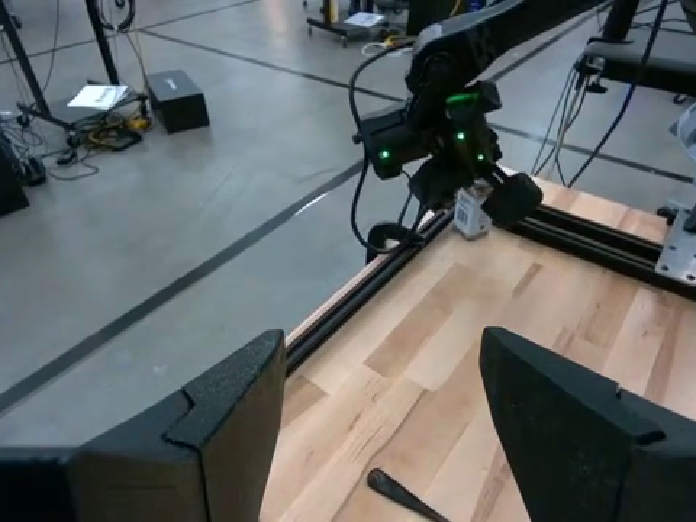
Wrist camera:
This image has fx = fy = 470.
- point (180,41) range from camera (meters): 4.51
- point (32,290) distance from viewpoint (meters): 1.90
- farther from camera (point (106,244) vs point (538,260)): point (106,244)
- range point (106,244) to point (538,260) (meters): 2.03
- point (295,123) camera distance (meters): 3.11
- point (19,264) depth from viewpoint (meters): 2.04
